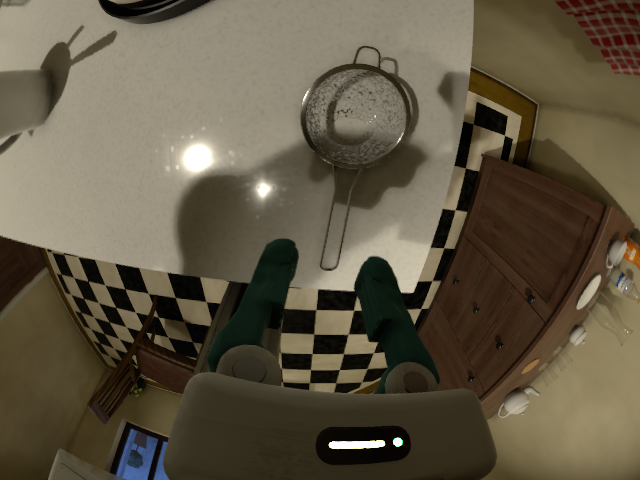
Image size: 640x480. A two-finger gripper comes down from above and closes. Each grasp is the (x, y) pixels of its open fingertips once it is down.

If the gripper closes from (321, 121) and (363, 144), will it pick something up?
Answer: No

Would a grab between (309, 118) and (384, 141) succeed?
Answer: No

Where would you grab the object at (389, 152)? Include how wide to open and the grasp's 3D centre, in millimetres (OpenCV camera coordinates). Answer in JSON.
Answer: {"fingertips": [[288, 114], [403, 147]], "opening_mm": 89, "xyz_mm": [21, -80, 163]}

